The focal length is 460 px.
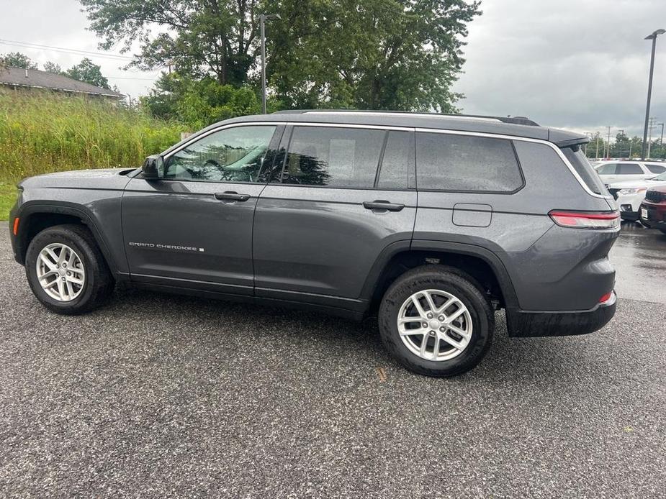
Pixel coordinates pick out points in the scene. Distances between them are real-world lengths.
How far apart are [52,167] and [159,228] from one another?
9345mm

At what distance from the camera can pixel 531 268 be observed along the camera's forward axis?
9.64 ft

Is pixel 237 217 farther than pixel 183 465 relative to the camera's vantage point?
Yes

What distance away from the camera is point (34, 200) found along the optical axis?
3887 mm

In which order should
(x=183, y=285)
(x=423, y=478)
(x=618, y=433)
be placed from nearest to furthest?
(x=423, y=478)
(x=618, y=433)
(x=183, y=285)

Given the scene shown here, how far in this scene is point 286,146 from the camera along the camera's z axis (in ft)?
11.4

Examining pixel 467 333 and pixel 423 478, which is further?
pixel 467 333

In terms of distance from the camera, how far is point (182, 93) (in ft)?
81.4

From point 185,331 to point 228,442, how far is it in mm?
1559

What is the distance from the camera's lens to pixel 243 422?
2566mm

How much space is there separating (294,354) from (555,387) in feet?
6.00

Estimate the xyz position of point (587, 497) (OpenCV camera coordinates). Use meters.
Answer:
(1.16, 1.13, 2.09)

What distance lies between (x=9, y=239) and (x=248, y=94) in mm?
18367

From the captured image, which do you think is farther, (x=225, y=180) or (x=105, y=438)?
(x=225, y=180)

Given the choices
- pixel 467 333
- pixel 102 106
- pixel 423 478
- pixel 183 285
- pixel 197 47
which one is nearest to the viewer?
pixel 423 478

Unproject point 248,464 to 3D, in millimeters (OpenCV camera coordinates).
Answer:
(-407, 1043, 2230)

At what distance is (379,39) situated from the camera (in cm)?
2656

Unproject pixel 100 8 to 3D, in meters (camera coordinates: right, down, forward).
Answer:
(-12.09, -12.56, 23.98)

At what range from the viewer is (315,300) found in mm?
3418

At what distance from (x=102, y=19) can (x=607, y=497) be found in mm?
28710

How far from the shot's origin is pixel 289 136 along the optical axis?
3.48 meters

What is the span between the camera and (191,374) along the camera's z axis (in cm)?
307

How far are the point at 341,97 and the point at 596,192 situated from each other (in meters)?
25.5
